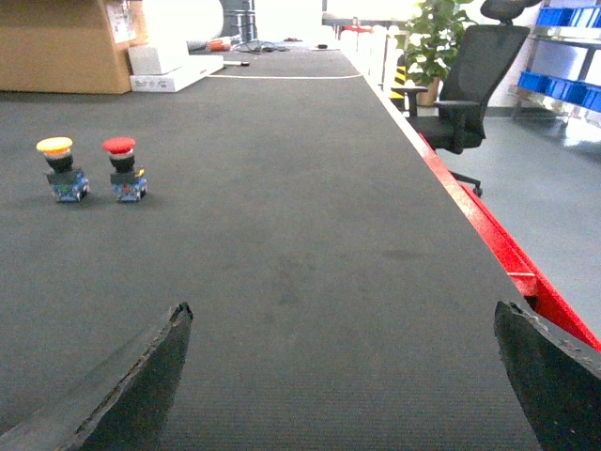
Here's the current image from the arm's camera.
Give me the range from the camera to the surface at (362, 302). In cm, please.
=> 34.5 cm.
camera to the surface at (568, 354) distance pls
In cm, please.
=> 7.8 cm.
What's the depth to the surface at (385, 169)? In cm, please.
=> 64.1 cm.
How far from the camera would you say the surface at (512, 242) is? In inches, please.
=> 17.6 in.
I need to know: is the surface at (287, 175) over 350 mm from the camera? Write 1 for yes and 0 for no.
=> 1
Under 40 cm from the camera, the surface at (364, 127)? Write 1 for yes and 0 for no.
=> 0
